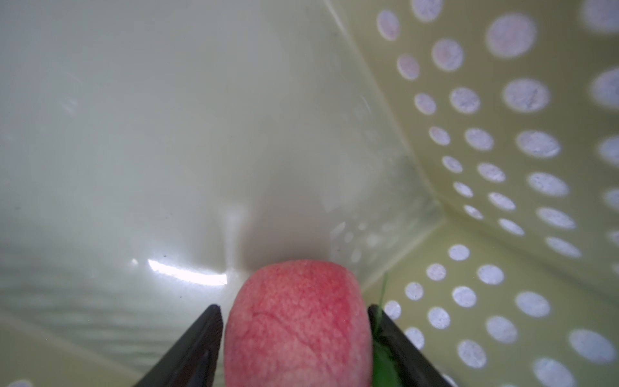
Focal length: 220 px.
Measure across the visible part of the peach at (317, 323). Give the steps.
True size: about 5.3 cm
Edges: (226, 323), (368, 323)
Size in the image = 368 - 226 = 142 px
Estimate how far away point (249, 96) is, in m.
0.09
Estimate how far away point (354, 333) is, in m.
0.07
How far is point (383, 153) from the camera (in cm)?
11.2
